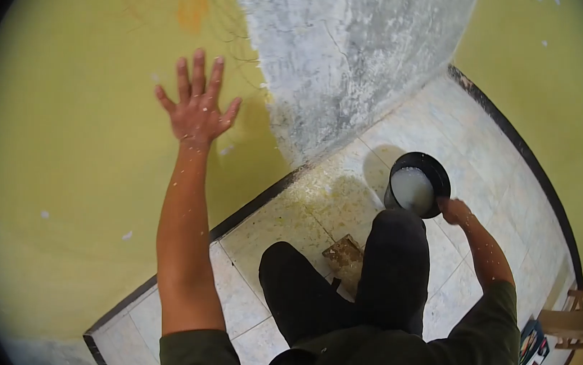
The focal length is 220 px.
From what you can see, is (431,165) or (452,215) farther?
(431,165)

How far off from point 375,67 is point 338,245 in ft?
2.13

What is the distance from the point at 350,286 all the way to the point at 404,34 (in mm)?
923

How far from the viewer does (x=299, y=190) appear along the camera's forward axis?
36.67 inches

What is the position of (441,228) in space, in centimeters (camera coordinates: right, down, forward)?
(64.8, 20.3, 78.5)

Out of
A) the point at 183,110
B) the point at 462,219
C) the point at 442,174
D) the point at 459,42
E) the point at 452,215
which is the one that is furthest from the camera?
the point at 459,42

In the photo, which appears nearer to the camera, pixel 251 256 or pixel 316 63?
pixel 316 63

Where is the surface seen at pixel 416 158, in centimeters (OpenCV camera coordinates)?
(45.5, -8.7, 70.8)

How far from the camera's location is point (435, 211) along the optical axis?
0.61m

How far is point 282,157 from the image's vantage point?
72.0 centimetres

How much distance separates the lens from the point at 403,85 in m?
0.84

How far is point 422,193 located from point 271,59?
0.67 meters

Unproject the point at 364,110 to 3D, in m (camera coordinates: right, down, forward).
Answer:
(0.283, -0.284, 0.802)

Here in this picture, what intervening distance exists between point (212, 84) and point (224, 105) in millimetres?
73

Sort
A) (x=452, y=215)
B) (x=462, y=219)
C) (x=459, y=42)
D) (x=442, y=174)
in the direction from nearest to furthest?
(x=462, y=219) → (x=452, y=215) → (x=442, y=174) → (x=459, y=42)

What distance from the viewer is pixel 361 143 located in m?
0.97

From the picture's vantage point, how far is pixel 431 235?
2.564ft

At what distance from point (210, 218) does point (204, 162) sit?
1.438 feet

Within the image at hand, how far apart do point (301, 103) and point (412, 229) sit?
0.41 m

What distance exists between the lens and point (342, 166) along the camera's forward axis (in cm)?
94.6

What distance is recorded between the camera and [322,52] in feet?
1.42

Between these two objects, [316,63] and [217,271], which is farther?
[217,271]

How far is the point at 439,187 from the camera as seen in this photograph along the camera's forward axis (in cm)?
68.0
